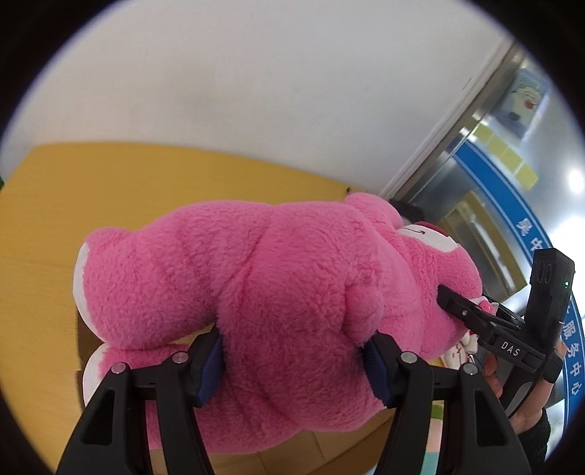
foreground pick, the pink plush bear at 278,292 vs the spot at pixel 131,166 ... the pink plush bear at 278,292
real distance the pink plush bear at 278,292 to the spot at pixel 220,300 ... 2.9 centimeters
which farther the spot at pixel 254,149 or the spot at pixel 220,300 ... the spot at pixel 254,149
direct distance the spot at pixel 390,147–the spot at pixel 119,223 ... 80.2 centimeters
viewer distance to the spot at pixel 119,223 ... 30.4 centimeters
